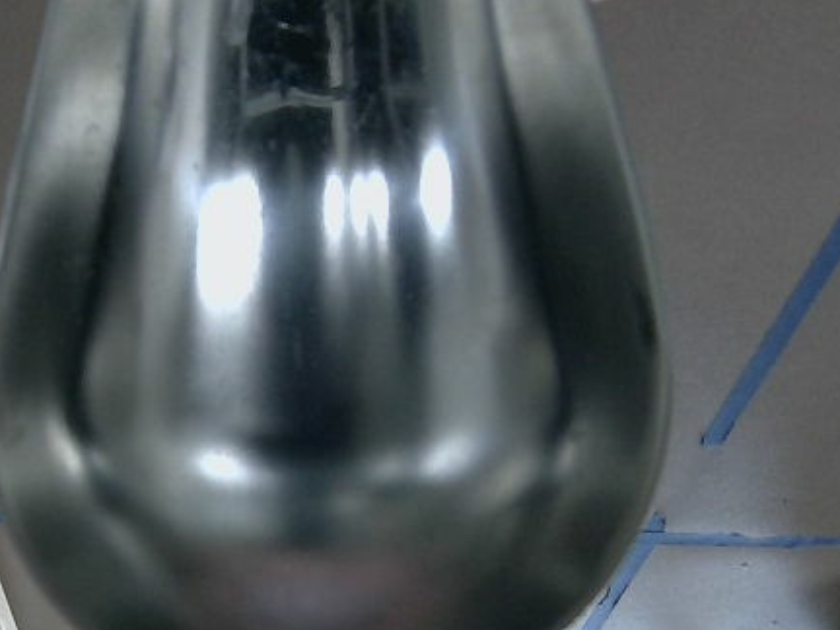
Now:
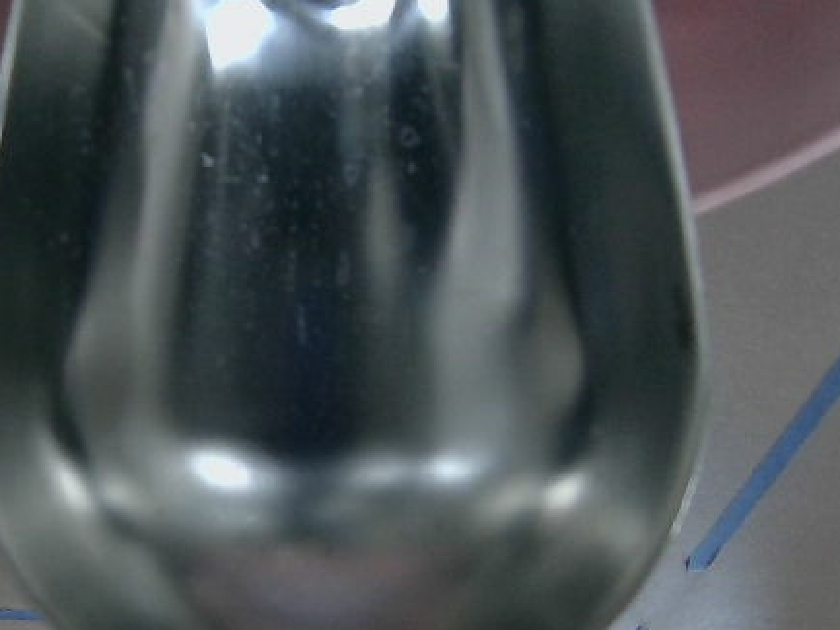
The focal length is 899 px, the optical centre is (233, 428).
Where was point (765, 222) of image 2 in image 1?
[767, 57]
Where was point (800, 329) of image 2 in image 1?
[806, 175]
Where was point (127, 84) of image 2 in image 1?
moved
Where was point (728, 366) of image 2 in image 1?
[735, 219]
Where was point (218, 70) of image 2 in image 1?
out of view
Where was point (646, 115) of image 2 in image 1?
moved
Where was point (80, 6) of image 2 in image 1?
out of view
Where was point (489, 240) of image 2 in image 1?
moved
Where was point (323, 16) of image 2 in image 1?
moved
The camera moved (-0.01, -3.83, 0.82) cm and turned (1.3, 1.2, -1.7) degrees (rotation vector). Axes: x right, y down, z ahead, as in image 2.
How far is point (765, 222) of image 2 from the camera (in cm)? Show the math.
Same point in image 1: (767, 57)
Lens distortion: small
Without the rotation = (767, 57) rotated by (-1.3, -1.2, 1.7) degrees = (748, 100)
Parallax in y = 100 - 222 = -122 px
Pixels from centre = 100 - 428 = -328 px
Depth = (focal length * move down - pixels from centre * move ahead) / parallax = (899 * (-3.83) - (-328) * 0.82) / (-122) = (-3443.17 - (-268.96)) / (-122) = -3174.21 / (-122) = 26.0 cm
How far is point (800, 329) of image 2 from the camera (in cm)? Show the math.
Same point in image 1: (806, 175)
Lens distortion: small
Without the rotation = (806, 175) rotated by (-1.3, -1.2, 1.7) degrees = (783, 216)
Parallax in y = 216 - 329 = -113 px
Pixels from centre = 216 - 428 = -212 px
Depth = (focal length * move down - pixels from centre * move ahead) / parallax = (899 * (-3.83) - (-212) * 0.82) / (-113) = (-3443.17 - (-173.84)) / (-113) = -3269.33 / (-113) = 28.9 cm
